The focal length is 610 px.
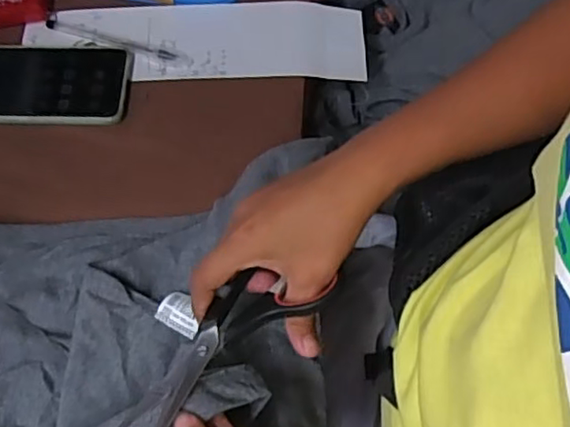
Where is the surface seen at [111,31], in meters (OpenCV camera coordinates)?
(-0.163, -0.171, 0.563)

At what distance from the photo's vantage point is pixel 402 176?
35.7 centimetres

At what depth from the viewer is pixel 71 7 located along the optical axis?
0.588m

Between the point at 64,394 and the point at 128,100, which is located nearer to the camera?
the point at 64,394

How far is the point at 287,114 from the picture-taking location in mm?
530

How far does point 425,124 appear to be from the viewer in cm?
36.3

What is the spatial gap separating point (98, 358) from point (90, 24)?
0.318m

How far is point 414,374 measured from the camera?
1.046 feet

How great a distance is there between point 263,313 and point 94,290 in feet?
0.481

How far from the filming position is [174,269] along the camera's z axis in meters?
0.466

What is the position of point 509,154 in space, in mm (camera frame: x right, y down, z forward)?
(139, -37, 386)

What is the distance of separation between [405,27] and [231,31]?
19.4cm

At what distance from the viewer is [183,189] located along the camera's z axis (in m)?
0.504

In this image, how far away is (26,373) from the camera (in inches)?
17.42

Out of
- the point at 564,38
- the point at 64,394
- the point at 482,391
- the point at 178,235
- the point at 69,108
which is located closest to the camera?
the point at 482,391

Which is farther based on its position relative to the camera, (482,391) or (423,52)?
(423,52)

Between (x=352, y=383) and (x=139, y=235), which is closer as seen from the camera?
(x=139, y=235)

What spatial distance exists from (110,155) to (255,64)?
153 mm

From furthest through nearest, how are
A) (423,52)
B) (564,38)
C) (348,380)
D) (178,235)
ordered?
(348,380) > (423,52) > (178,235) > (564,38)

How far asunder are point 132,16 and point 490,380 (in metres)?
0.462

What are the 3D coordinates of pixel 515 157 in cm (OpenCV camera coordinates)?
(14.2, -3.4, 38.4)

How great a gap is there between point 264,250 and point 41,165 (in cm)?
25.2

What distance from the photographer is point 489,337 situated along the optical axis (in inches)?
10.77
